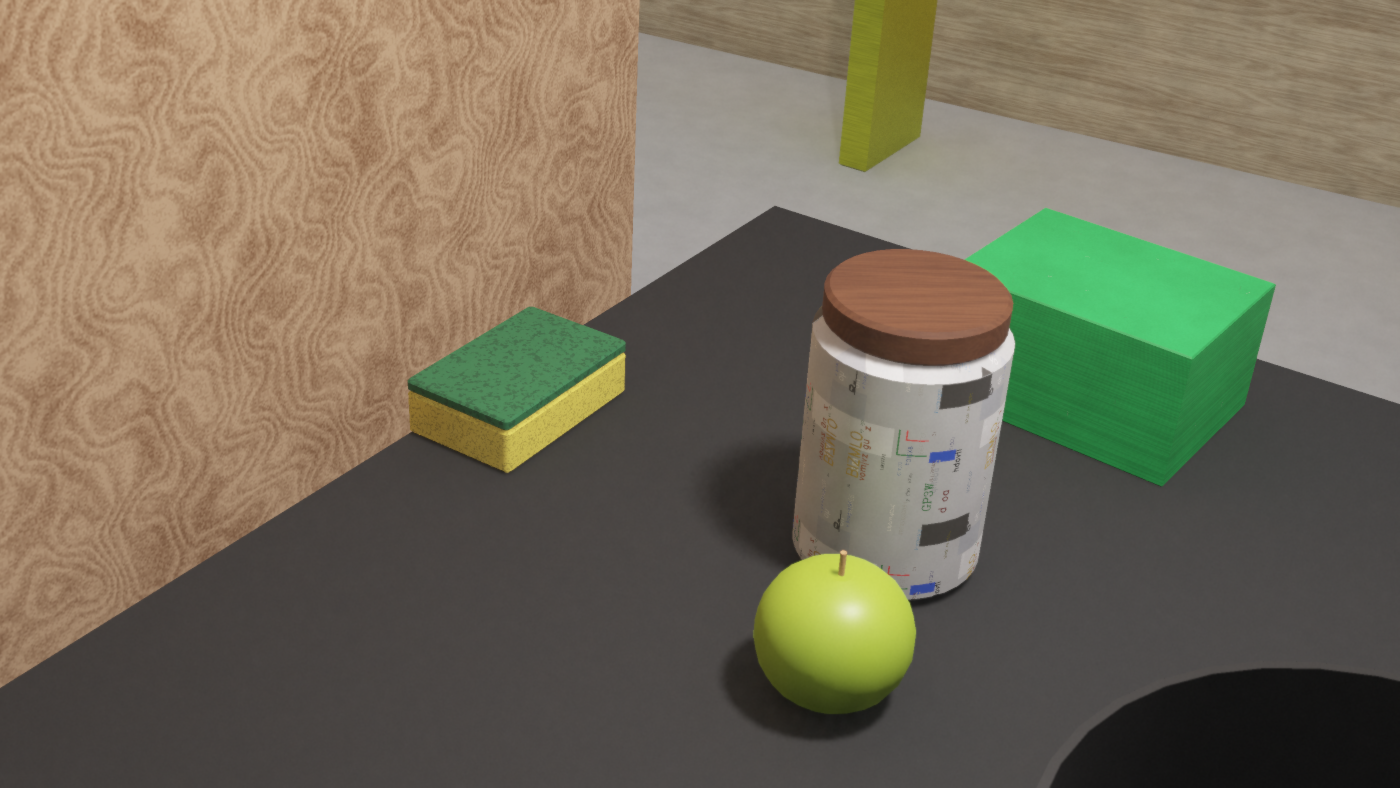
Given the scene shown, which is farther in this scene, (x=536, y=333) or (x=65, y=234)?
(x=536, y=333)

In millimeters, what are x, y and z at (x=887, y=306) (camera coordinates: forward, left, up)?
(632, -73, 34)

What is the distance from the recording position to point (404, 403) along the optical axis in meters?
0.96

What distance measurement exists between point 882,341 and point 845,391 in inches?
1.12

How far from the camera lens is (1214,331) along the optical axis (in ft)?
2.48

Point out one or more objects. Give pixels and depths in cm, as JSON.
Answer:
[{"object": "box", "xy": [1123, 342], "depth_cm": 75.1}, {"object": "jar", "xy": [904, 415], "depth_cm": 63.0}]

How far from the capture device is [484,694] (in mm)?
624

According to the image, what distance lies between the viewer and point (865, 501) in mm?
655

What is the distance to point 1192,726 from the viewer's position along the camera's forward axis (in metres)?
0.49

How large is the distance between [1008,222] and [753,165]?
446mm

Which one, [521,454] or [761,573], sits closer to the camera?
[761,573]

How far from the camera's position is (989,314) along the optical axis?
63.1cm

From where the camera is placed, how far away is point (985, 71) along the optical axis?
2972mm

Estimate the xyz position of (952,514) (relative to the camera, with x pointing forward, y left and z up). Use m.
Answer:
(0.660, -0.103, -0.049)

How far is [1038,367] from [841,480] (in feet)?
0.57

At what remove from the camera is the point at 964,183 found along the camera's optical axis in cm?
272.0

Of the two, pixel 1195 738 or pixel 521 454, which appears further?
pixel 521 454

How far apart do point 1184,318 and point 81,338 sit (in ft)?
1.69
